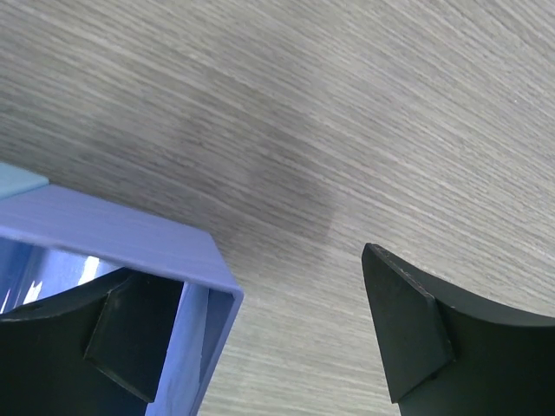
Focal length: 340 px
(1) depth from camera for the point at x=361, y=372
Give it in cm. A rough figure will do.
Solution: 20cm
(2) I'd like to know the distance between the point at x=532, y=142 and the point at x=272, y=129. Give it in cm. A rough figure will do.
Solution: 17cm
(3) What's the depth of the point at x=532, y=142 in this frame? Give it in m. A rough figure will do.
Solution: 0.21m
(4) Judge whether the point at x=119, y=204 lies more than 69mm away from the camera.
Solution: yes
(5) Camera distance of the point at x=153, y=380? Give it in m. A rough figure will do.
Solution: 0.11m
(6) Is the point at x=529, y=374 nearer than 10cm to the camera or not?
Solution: yes
